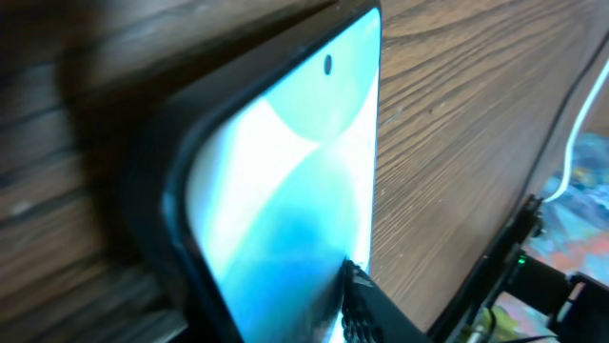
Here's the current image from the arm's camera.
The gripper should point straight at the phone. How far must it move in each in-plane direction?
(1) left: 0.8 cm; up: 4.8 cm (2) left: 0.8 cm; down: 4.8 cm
(1) left: 0.8 cm; up: 4.8 cm
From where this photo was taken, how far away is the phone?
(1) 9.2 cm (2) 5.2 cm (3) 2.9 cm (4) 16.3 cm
(2) 5.2 cm
